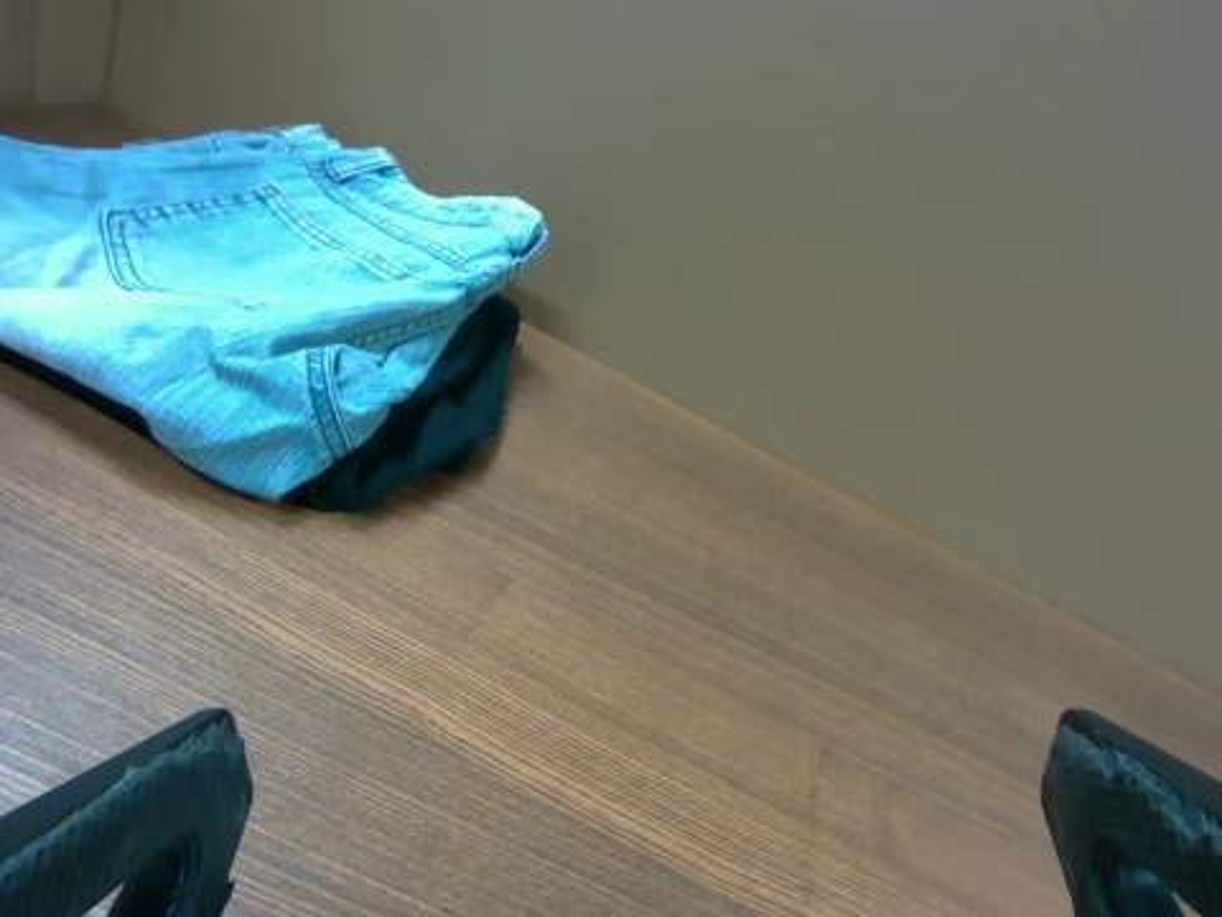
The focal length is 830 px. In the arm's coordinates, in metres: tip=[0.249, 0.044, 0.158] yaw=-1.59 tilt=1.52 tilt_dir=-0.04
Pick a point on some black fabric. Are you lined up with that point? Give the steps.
Black fabric: at (444, 421)
Where the gripper would land if lowered straight down: below the image
Offset right in the image ≈ -0.048 m
Offset up in the image ≈ 0.310 m
Image right, in the arm's axes = (cos(yaw), sin(yaw)) = (cos(-1.59), sin(-1.59)) = (-0.019, -1.000)
Image up, in the arm's axes = (-sin(yaw), cos(yaw)) = (1.000, -0.019)
Move = offset right × image right + offset up × image up = -0.048 × (-0.019, -1.000) + 0.310 × (1.000, -0.019) = (0.311, 0.042) m
New position = tip + move = (0.249, 0.044) + (0.311, 0.042) = (0.560, 0.086) m
Length of the move = √(0.311² + 0.042²) = 0.314 m
Lined up (within 0.02 m)? 0.314 ≥ 0.02, so no
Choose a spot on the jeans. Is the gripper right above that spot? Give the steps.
Jeans: at (230, 271)
Where the gripper would land if lowered straight down: below the image
Offset right in the image ≈ -0.182 m
Offset up in the image ≈ 0.365 m
Image right, in the arm's axes = (cos(yaw), sin(yaw)) = (cos(-1.59), sin(-1.59)) = (-0.019, -1.000)
Image up, in the arm's axes = (-sin(yaw), cos(yaw)) = (1.000, -0.019)
Move = offset right × image right + offset up × image up = -0.182 × (-0.019, -1.000) + 0.365 × (1.000, -0.019) = (0.368, 0.175) m
New position = tip + move = (0.249, 0.044) + (0.368, 0.175) = (0.617, 0.219) m
Length of the move = √(0.368² + 0.175²) = 0.407 m
Lined up (within 0.02 m)? 0.407 ≥ 0.02, so no
